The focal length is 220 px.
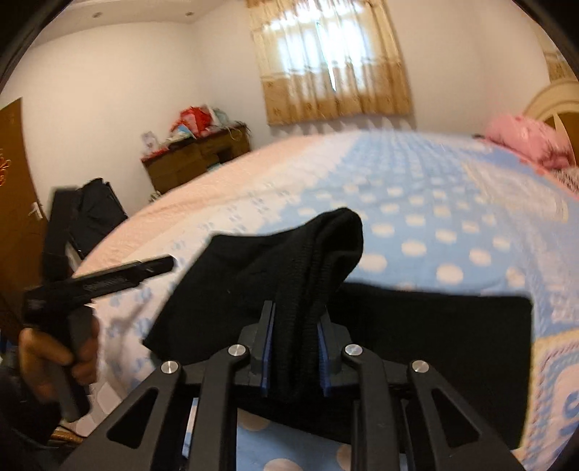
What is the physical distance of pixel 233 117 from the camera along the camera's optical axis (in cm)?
234.1

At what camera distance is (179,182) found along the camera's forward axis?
1.763 meters

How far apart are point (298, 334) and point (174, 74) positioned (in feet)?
9.951

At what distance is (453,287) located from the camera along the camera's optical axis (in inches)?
6.79

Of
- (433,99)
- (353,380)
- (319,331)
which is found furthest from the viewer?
(433,99)

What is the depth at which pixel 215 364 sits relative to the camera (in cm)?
6.6

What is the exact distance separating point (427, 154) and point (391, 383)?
0.737m

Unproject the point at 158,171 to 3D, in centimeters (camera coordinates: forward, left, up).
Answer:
(178.4, 128.8, 75.5)

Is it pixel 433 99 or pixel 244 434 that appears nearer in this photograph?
pixel 244 434

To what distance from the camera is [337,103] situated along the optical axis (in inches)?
71.78

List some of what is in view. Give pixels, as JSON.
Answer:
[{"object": "pants", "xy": [325, 260]}, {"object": "dark bag", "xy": [91, 213]}]

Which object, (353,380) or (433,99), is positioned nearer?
(353,380)

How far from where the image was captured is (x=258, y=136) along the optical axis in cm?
239.8

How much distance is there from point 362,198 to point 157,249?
0.383 meters

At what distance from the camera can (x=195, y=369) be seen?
0.066m

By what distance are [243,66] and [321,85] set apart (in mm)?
996

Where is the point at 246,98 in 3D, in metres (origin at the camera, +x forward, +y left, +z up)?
(2.139, 0.533, 1.773)

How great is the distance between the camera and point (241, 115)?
2290 millimetres
